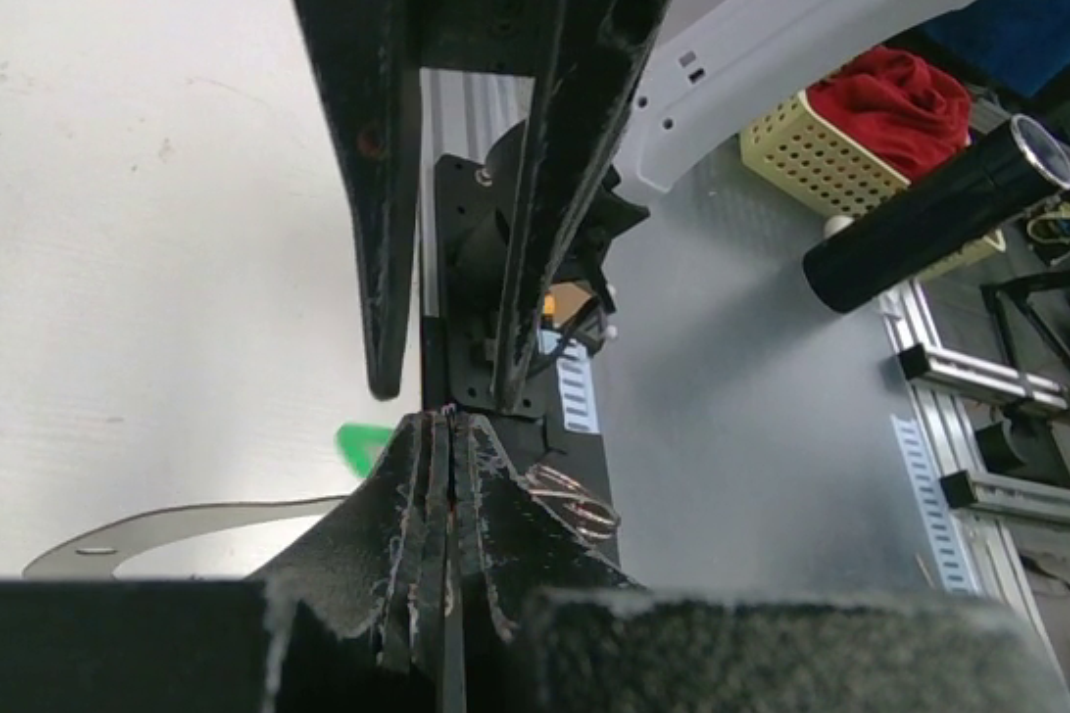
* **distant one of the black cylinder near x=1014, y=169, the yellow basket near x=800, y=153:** the yellow basket
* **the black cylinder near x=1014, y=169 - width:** 2.6in
